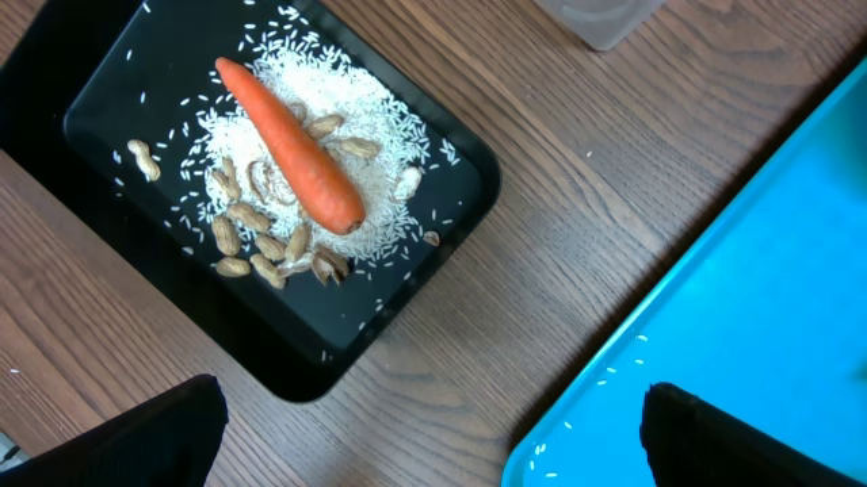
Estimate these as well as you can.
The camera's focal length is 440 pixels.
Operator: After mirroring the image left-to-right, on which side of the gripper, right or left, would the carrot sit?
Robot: right
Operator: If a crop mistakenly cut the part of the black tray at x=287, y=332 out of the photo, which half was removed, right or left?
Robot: left
